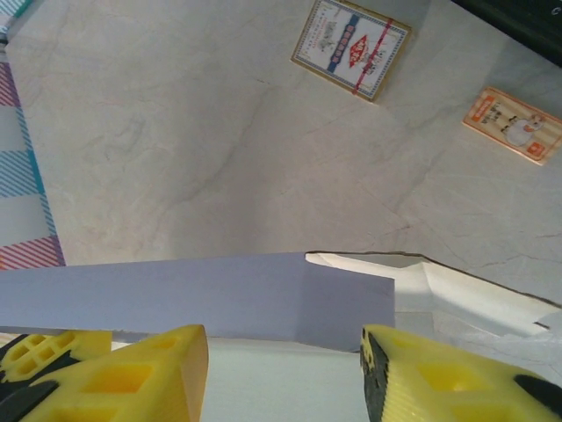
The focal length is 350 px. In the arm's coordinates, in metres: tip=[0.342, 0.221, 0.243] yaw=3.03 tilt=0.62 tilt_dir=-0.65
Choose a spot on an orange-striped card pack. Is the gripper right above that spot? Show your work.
Orange-striped card pack: at (531, 132)
Where the gripper would land: (427, 216)
Gap right in the picture ~ 0.064 m
Gap up in the picture ~ 0.064 m
Picture right, in the arm's axes = (cos(yaw), sin(yaw)) = (cos(3.03), sin(3.03)) = (-0.994, 0.111)
Picture up, in the arm's axes = (-sin(yaw), cos(yaw)) = (-0.111, -0.994)
Move = gap right * picture right + gap up * picture up = 0.064 * (-0.994, 0.111) + 0.064 * (-0.111, -0.994) = (-0.071, -0.057) m
Goal = tip + move = (0.342, 0.221) + (-0.071, -0.057) = (0.271, 0.164) m
Length of the move = sqrt((-0.071)**2 + (-0.057)**2) = 0.091 m
Lined up (within 0.02 m)? 0.091 >= 0.02, so no
